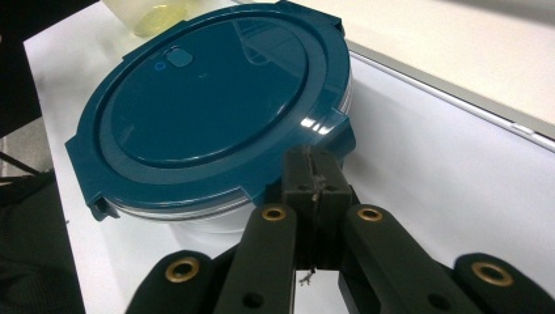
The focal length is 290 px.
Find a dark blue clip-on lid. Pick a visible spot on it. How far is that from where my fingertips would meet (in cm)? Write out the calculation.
Where the fingertips would meet: at (299, 173), depth: about 11.2 cm
Dark blue clip-on lid: at (208, 98), depth: about 13.2 cm
Ahead = object depth - fingertip depth = 13.2 - 11.2 = 2.0 cm
Right of the fingertips: about -4.1 cm
Down from the fingertips: about -3.4 cm
Straight-line distance = sqrt(ahead^2 + right^2 + down^2) = sqrt(2.0^2 + (-4.1)^2 + (-3.4)^2) = 5.7 cm
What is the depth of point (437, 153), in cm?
16.7
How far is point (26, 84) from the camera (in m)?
1.10
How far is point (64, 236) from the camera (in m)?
0.27
